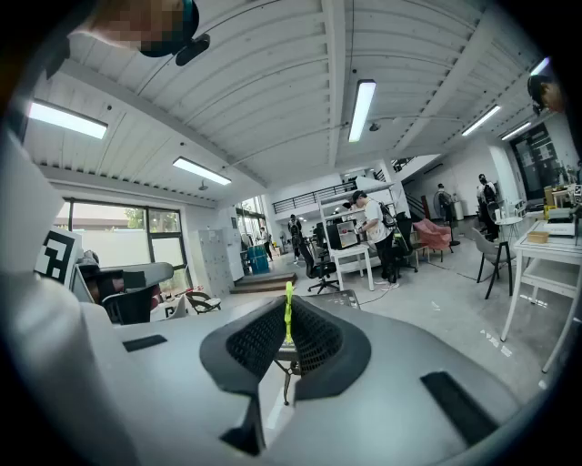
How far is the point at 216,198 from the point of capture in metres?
3.830

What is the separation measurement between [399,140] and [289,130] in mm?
2765

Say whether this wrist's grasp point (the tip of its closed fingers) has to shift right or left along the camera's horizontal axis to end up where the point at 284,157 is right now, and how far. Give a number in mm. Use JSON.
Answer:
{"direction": "left", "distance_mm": 160}

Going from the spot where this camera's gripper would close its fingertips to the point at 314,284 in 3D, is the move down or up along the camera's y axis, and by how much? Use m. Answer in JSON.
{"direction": "down", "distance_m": 1.129}

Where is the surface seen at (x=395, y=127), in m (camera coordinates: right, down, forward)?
(2.097, -2.089, 2.008)

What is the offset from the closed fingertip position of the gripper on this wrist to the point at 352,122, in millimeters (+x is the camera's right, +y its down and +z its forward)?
(848, -1560, 1427)

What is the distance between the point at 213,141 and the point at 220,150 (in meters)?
0.226

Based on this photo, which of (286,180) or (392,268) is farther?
(286,180)

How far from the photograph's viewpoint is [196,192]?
306.3 centimetres

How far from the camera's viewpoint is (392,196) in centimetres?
303.3

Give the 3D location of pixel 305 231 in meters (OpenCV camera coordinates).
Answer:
(0.577, 0.054, 6.050)

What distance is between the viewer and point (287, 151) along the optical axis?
8.256 feet

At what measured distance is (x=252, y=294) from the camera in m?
2.981

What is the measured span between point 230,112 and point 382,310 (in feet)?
10.275

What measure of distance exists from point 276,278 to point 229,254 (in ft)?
5.035

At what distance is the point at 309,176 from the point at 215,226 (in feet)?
10.410

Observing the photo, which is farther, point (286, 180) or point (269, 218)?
point (269, 218)

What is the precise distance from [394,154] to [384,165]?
1.524ft

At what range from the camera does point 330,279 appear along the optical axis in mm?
2729

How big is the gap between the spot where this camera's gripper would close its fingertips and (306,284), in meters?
3.092

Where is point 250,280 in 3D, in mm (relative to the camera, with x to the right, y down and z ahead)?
(-1146, 1390, 3575)

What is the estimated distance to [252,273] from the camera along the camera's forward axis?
4356 mm

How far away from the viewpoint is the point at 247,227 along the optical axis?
517.5 centimetres

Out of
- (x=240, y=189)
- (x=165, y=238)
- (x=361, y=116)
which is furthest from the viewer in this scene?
(x=240, y=189)

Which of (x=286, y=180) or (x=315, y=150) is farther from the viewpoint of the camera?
(x=286, y=180)

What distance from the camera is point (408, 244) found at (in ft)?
6.835

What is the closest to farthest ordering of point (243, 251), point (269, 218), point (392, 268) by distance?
point (392, 268) < point (243, 251) < point (269, 218)
